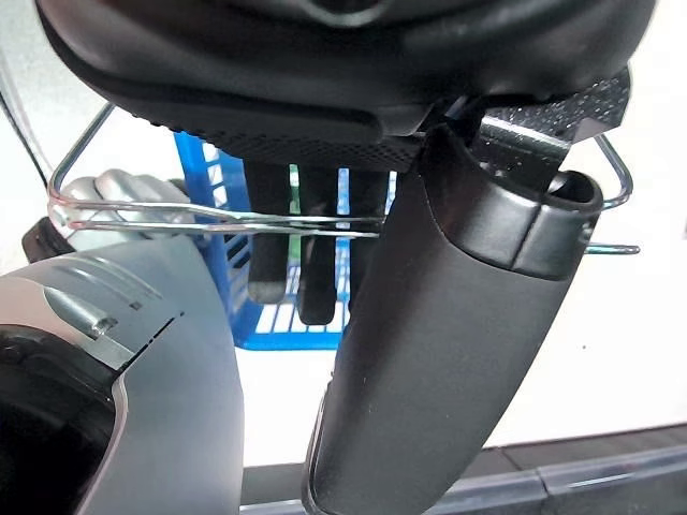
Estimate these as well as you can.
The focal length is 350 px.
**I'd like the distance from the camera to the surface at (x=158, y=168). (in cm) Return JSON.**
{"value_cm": 59.3}

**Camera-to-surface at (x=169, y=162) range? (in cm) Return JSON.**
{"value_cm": 59.4}

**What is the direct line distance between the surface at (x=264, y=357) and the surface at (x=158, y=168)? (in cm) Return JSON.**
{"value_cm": 39.1}

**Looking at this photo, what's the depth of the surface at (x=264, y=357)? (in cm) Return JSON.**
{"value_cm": 67.8}

